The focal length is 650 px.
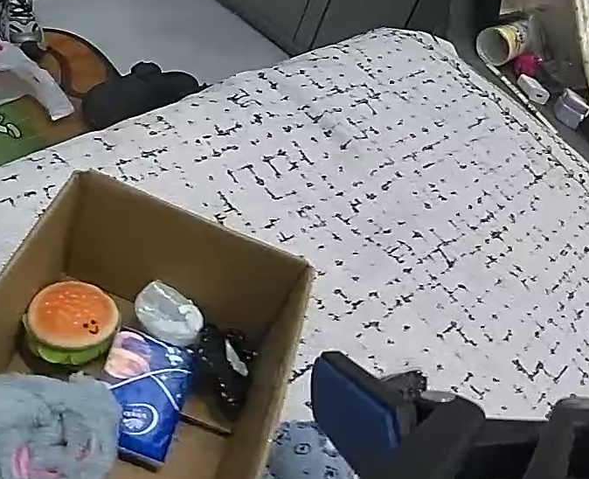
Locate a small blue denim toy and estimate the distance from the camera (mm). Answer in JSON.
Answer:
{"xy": [298, 461], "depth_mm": 376}

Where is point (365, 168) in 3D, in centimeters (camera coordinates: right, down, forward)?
(6.9, -6.6, 61.3)

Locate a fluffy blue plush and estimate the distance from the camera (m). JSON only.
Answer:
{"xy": [36, 431], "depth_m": 0.274}

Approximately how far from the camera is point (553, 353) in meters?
0.530

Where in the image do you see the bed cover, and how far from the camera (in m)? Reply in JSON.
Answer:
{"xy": [442, 164], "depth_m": 0.667}

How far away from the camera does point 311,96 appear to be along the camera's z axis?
0.656 metres

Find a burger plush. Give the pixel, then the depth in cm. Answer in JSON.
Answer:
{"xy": [71, 312], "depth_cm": 35.7}

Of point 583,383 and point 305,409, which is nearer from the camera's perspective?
point 305,409

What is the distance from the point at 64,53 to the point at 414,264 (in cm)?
105.2

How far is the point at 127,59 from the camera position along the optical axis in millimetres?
1390

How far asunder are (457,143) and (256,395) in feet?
1.463

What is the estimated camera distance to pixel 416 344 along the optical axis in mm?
490

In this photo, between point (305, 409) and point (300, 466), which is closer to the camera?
point (300, 466)

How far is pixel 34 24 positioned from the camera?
4.047ft

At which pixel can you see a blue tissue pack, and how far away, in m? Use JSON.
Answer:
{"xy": [149, 383], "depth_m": 0.358}

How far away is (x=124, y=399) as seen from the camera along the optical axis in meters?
0.349

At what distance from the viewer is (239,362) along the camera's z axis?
1.271ft

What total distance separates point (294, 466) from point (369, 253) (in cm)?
21.3

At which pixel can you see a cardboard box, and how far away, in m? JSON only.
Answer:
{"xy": [250, 247], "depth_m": 0.378}

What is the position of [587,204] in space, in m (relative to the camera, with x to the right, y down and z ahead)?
(0.359, -0.037, 0.730)

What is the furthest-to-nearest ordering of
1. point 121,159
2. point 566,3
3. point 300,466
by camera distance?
1. point 566,3
2. point 121,159
3. point 300,466

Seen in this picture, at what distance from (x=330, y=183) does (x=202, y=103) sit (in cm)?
14.0

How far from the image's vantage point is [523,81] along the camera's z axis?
96.5cm
